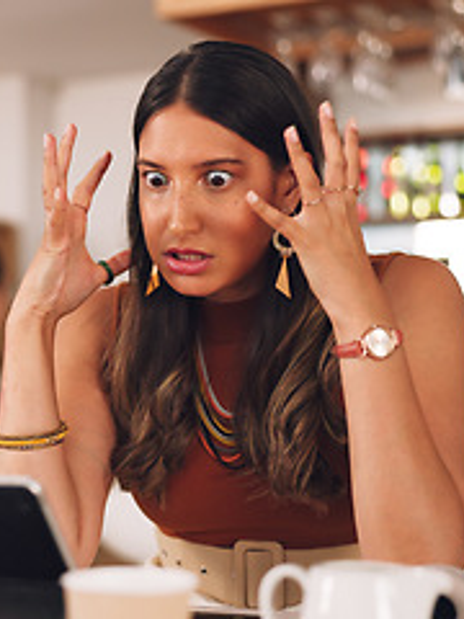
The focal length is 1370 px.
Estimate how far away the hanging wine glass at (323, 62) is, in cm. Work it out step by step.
Opposite edges: (333, 35), (313, 93)
Physical size ≈ 17.6 cm
Size in pixels = √((333 - 313)² + (93 - 35)²) = 61 px
Distance from the camera = focal length × physical size / size in pixels = 1370 × 17.6 / 61 = 395.3 cm
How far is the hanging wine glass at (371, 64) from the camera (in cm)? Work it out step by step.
Opposite edges: (373, 32), (371, 97)
Physical size ≈ 18.5 cm
Size in pixels = √((373 - 371)² + (97 - 32)²) = 65 px
Distance from the camera = focal length × physical size / size in pixels = 1370 × 18.5 / 65 = 389.9 cm
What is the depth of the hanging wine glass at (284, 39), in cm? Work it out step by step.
Opposite edges: (292, 12), (295, 76)
Physical size ≈ 18.8 cm
Size in pixels = √((295 - 292)² + (76 - 12)²) = 64 px
Distance from the camera = focal length × physical size / size in pixels = 1370 × 18.8 / 64 = 402.4 cm
